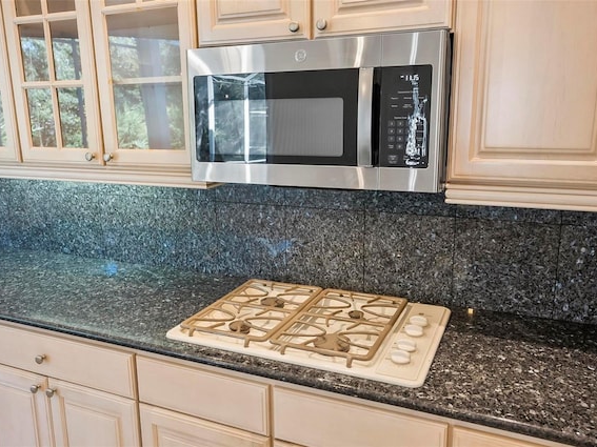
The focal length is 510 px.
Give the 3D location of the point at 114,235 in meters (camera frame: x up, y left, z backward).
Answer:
(-0.05, 0.77, -2.10)

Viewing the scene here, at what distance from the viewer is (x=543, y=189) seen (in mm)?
1179

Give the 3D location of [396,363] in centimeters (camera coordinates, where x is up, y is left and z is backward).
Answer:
(-33, -23, -122)

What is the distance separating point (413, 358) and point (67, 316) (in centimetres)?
104

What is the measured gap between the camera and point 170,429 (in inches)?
54.8

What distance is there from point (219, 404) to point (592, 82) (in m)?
1.15

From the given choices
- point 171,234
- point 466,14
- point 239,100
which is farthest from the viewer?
point 171,234

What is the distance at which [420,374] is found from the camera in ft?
3.85

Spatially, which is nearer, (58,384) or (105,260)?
(58,384)

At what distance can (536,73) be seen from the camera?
3.72 ft

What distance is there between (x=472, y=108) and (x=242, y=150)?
24.1 inches

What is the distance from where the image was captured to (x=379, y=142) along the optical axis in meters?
1.27

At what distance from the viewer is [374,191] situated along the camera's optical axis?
1629 millimetres

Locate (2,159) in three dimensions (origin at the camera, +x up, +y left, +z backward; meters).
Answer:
(0.24, 1.11, -1.88)

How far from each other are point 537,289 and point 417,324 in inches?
15.0

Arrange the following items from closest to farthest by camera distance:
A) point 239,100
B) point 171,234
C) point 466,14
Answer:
1. point 466,14
2. point 239,100
3. point 171,234

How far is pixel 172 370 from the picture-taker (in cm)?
136

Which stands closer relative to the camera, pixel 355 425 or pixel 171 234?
pixel 355 425

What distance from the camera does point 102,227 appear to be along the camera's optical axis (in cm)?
212

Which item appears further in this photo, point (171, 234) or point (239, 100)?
point (171, 234)

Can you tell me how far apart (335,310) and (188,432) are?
53cm

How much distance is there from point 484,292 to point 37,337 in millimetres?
1382

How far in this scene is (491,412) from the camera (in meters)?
1.05
